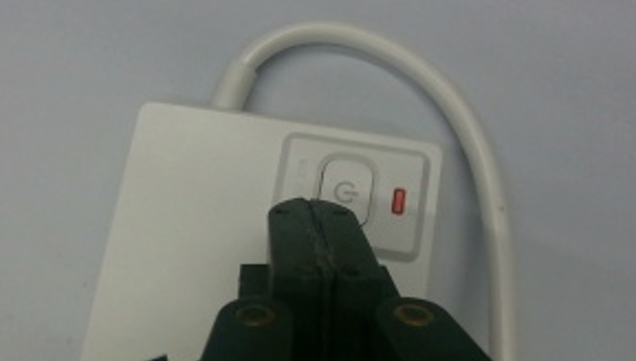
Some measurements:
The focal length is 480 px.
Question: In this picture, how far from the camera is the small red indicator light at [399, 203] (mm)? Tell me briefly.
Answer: Maybe 124 millimetres.

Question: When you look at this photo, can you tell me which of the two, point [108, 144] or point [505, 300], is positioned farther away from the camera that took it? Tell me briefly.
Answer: The farther one is point [108, 144].

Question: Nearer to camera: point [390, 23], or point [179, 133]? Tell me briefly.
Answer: Point [179, 133] is the nearer one.

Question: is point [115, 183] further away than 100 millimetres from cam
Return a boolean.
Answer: true

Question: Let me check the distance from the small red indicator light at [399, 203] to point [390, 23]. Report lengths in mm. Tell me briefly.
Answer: About 71 millimetres, straight-line.

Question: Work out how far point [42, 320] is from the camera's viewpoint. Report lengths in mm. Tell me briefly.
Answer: 139 millimetres from the camera.

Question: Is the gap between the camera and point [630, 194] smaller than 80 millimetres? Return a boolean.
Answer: false

